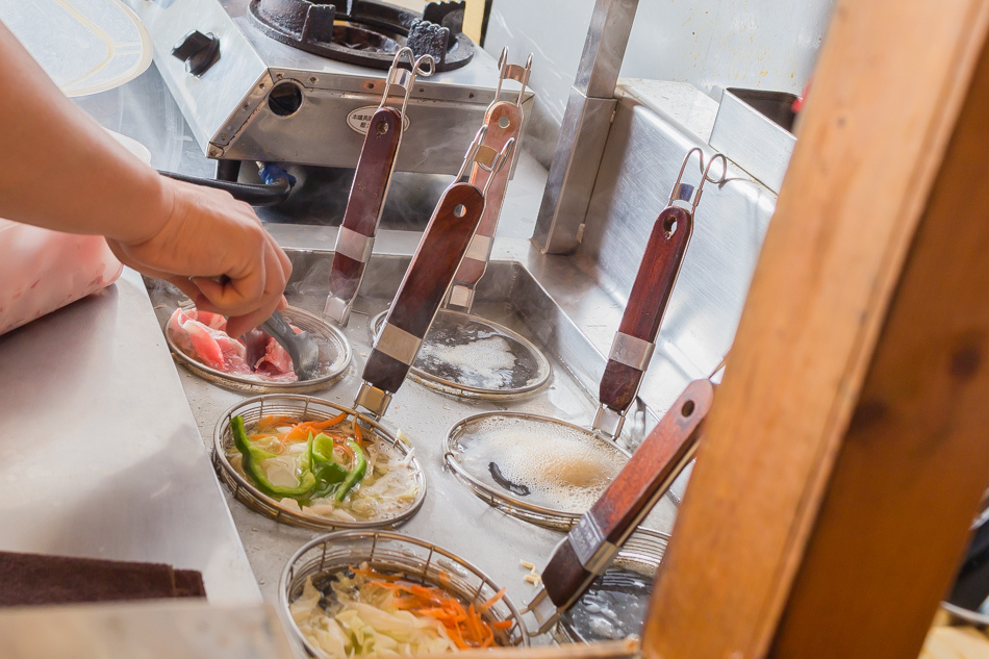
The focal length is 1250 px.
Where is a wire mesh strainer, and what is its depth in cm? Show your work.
Position in the image: (401, 564)
Opposite edges: (290, 558), (517, 610)
Apparent size = sqrt((517 - 290)^2 + (610 - 558)^2) = 233 px
True size: about 13.5 cm
Depth = focal length * true size / apparent size = 1250 * 13.5 / 233 = 72.4 cm
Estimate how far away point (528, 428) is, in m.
0.867
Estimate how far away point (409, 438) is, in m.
0.831
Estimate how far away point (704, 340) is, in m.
0.892
